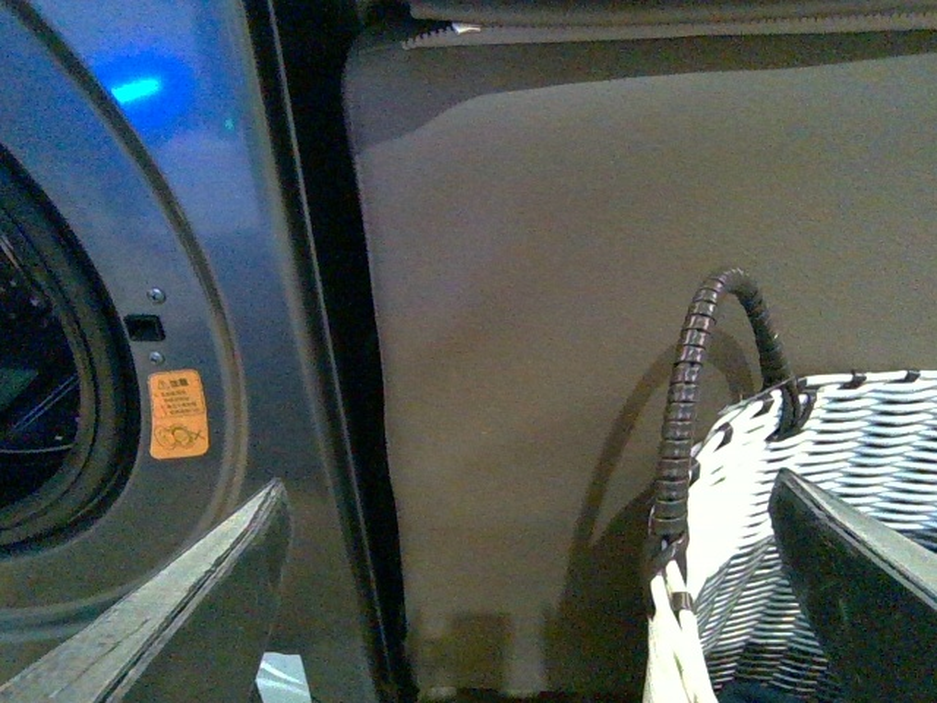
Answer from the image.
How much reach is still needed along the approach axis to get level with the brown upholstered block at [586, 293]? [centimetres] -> I'd say 19.9 centimetres.
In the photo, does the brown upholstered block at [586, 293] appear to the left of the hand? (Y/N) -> N
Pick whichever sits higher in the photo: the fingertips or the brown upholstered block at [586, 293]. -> The brown upholstered block at [586, 293] is higher in the photo.
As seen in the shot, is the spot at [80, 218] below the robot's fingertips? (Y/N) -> N.
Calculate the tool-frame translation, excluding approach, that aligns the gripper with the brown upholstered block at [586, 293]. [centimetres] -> Go 5.1 centimetres right and 5.1 centimetres down.
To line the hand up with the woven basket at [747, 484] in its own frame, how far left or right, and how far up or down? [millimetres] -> In the gripper's own frame, pointing the fingers straight at the woven basket at [747, 484] calls for a shift of 132 millimetres right and 131 millimetres down.
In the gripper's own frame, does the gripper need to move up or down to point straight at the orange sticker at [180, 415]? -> For pointing at the orange sticker at [180, 415], the required vertical shift in the end effector's frame is down.
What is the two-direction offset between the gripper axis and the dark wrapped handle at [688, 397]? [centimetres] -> It's 6.5 centimetres right and 3.8 centimetres down in the gripper's frame.
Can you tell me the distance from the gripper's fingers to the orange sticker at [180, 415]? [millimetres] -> Close to 283 millimetres.
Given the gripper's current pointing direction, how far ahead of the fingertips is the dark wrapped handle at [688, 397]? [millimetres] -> 85 millimetres ahead.
